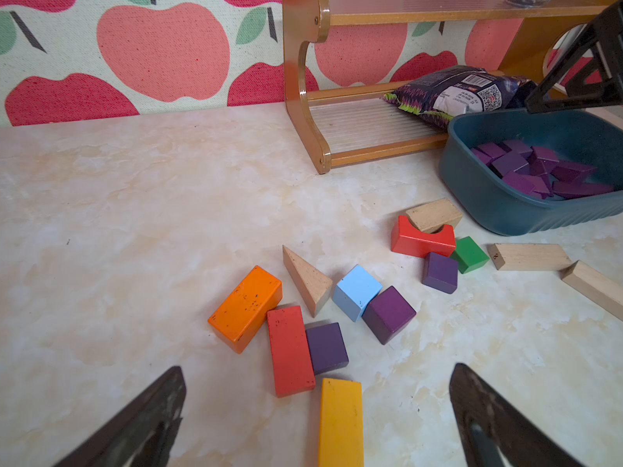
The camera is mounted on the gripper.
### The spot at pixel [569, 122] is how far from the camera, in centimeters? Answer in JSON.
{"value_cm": 35.8}

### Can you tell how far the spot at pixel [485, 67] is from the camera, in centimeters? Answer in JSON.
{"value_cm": 59.6}

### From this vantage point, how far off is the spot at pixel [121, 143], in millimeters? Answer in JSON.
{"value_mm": 380}

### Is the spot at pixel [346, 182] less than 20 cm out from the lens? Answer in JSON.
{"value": false}

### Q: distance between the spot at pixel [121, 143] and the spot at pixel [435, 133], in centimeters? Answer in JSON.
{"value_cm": 49.2}

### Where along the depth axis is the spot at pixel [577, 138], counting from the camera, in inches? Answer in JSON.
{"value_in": 14.2}

